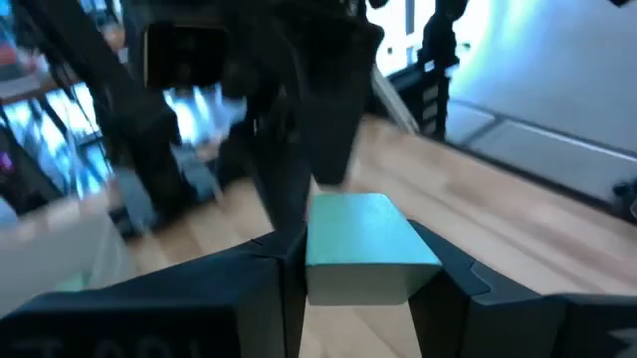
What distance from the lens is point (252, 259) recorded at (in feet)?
0.217

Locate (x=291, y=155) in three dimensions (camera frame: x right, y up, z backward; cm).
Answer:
(-1.9, 1.6, -20.0)

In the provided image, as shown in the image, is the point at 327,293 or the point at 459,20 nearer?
the point at 327,293

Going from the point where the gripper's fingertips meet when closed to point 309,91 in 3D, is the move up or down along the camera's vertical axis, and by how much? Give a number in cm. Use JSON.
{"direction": "up", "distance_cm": 5.7}

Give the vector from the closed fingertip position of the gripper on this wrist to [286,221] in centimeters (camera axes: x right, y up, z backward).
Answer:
(-2.9, -0.1, -5.9)

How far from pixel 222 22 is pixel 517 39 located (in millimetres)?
2730

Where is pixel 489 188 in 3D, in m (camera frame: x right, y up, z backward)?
(0.210, -0.008, -0.403)

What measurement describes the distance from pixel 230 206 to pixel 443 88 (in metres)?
0.510

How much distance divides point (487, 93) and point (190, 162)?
2.539 m

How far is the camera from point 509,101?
2320mm

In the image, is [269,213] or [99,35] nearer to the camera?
[269,213]

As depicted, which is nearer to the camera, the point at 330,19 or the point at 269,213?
the point at 330,19

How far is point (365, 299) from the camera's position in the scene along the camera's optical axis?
8.8cm

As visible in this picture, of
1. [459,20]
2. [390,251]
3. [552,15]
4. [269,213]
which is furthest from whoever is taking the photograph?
[552,15]

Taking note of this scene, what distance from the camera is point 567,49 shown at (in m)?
2.002

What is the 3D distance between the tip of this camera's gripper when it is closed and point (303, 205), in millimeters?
73

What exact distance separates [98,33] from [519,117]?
8.038 ft

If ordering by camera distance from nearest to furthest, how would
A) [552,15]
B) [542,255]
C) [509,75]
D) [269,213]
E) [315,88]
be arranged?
[315,88] → [269,213] → [542,255] → [552,15] → [509,75]

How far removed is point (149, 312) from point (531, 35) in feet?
9.156

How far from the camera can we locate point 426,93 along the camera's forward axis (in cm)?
66.6

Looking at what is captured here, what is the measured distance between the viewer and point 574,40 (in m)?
1.955

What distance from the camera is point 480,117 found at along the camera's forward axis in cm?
213.9

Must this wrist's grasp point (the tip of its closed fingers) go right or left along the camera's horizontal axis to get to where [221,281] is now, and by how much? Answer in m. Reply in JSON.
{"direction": "left", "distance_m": 0.026}

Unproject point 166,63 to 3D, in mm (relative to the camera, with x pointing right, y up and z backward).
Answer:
(-81, 62, -168)

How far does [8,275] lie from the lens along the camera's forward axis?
35.5cm

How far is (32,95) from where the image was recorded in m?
1.251

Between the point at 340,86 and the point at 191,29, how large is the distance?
8.4 cm
